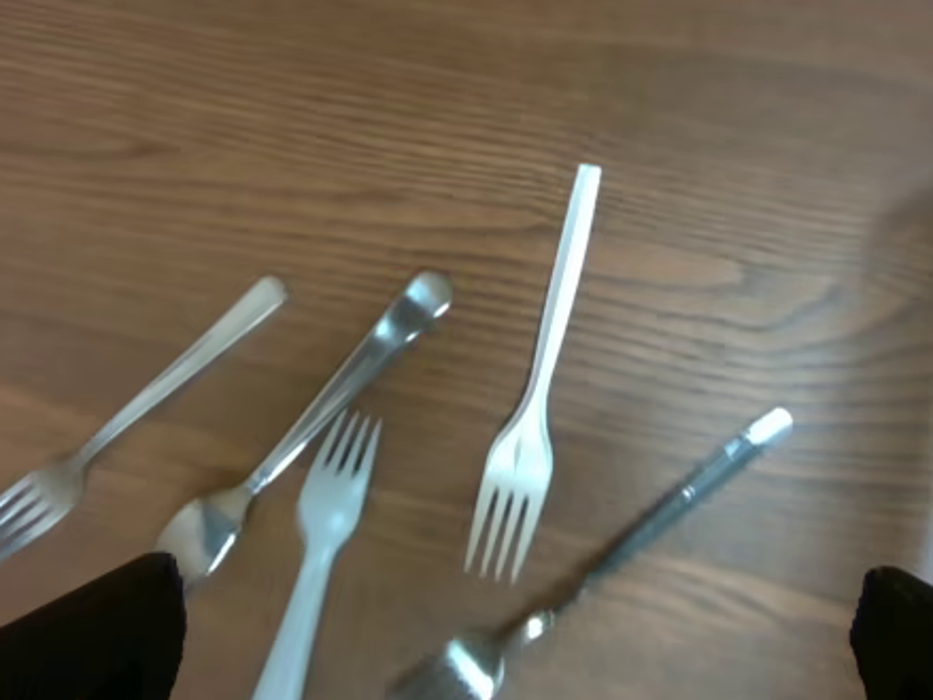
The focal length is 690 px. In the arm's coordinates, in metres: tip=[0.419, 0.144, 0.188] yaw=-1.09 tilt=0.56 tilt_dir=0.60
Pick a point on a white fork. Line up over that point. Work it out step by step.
White fork: at (517, 471)
Spot straight below the gripper: (552, 471)
Offset right in the picture ≈ -0.014 m
Offset up in the picture ≈ 0.001 m
Picture right, in the arm's axes = (cos(yaw), sin(yaw)) = (cos(-1.09), sin(-1.09)) = (0.462, -0.887)
Picture up, in the arm's axes = (-sin(yaw), cos(yaw)) = (0.887, 0.462)
Move = offset right × picture right + offset up × picture up = -0.014 × (0.462, -0.887) + 0.001 × (0.887, 0.462) = (-0.006, 0.013) m
Target = tip + move = (0.419, 0.144) + (-0.006, 0.013) = (0.413, 0.157) m
Length of the move = √((-0.006)² + 0.013²) = 0.014 m
Lined up before moving (within 0.02 m)? 0.014 < 0.02, so yes
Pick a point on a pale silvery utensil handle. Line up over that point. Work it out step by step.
Pale silvery utensil handle: at (262, 298)
Spot straight below the gripper: (552, 471)
Offset right in the picture ≈ -0.124 m
Offset up in the picture ≈ 0.071 m
Picture right, in the arm's axes = (cos(yaw), sin(yaw)) = (cos(-1.09), sin(-1.09)) = (0.462, -0.887)
Picture up, in the arm's axes = (-sin(yaw), cos(yaw)) = (0.887, 0.462)
Move = offset right × picture right + offset up × picture up = -0.124 × (0.462, -0.887) + 0.071 × (0.887, 0.462) = (0.006, 0.143) m
Target = tip + move = (0.419, 0.144) + (0.006, 0.143) = (0.425, 0.287) m
Length of the move = √(0.006² + 0.143²) = 0.143 m
Lined up before moving (within 0.02 m)? 0.143 ≥ 0.02, so no
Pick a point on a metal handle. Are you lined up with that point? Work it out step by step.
Metal handle: at (419, 307)
Spot straight below the gripper: (552, 471)
Offset right in the picture ≈ -0.055 m
Offset up in the picture ≈ 0.067 m
Picture right, in the arm's axes = (cos(yaw), sin(yaw)) = (cos(-1.09), sin(-1.09)) = (0.462, -0.887)
Picture up, in the arm's axes = (-sin(yaw), cos(yaw)) = (0.887, 0.462)
Move = offset right × picture right + offset up × picture up = -0.055 × (0.462, -0.887) + 0.067 × (0.887, 0.462) = (0.034, 0.080) m
Target = tip + move = (0.419, 0.144) + (0.034, 0.080) = (0.453, 0.224) m
Length of the move = √(0.034² + 0.080²) = 0.087 m
Lined up (within 0.02 m)? 0.087 ≥ 0.02, so no
